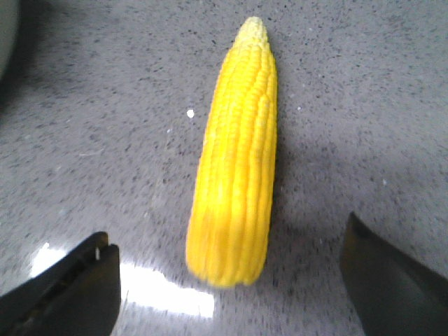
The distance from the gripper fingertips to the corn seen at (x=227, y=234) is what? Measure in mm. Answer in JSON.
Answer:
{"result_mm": 90}
